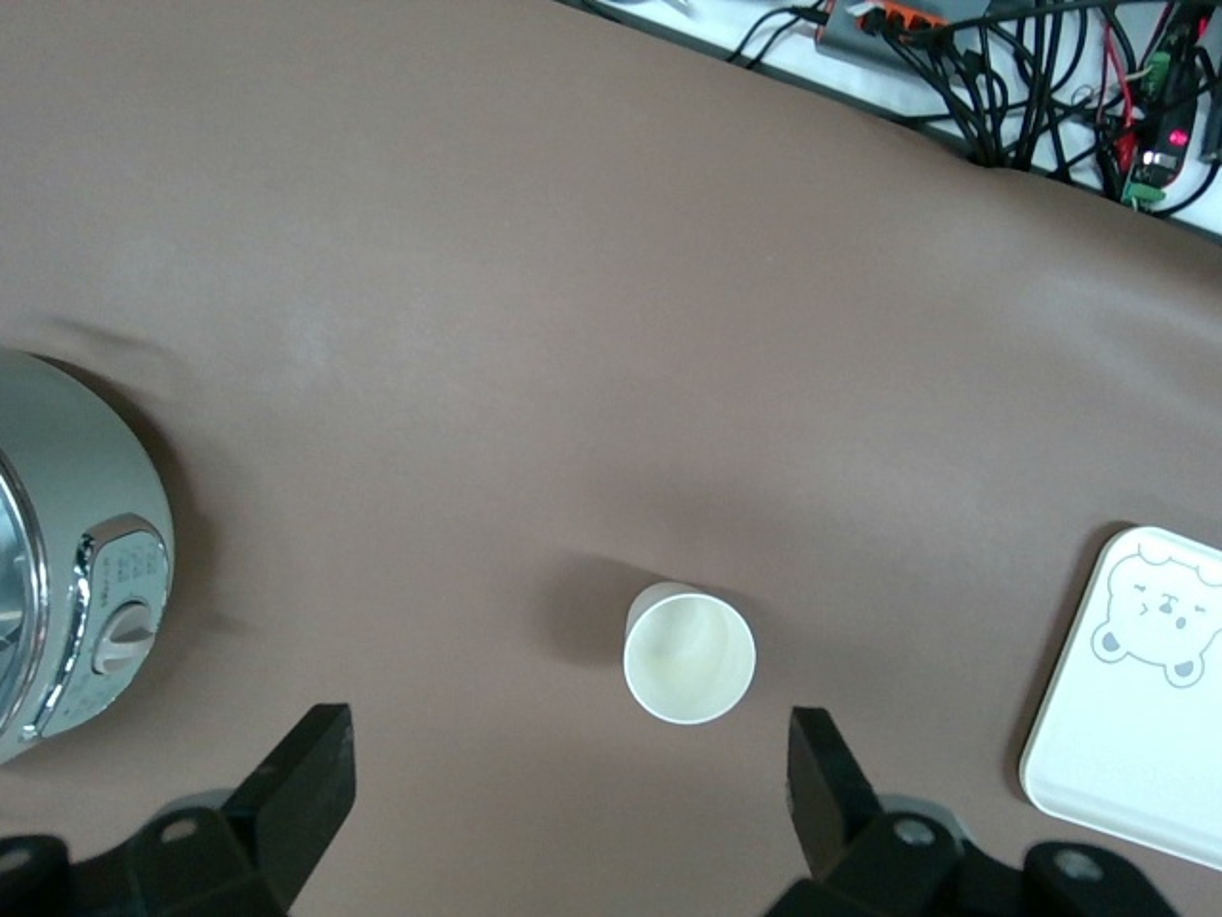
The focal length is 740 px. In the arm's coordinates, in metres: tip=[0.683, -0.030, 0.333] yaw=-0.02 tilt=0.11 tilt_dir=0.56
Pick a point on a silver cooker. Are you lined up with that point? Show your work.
Silver cooker: pixel (67, 556)
Where the gripper would land: (557, 545)
Error right in the picture ≈ -0.243 m
Error up in the picture ≈ 0.016 m
Picture right, in the arm's axes = (cos(yaw), sin(yaw)) = (cos(-0.02), sin(-0.02)) = (1.000, -0.020)
Picture up, in the arm's axes = (-sin(yaw), cos(yaw)) = (0.020, 1.000)
Move = error right × picture right + error up × picture up = -0.243 × (1.000, -0.020) + 0.016 × (0.020, 1.000) = (-0.243, 0.021) m
Target = tip + move = (0.683, -0.030) + (-0.243, 0.021) = (0.440, -0.009) m
Distance to move = √((-0.243)² + 0.021²) = 0.244 m
Lined up (within 0.02 m)? 0.244 ≥ 0.02, so no
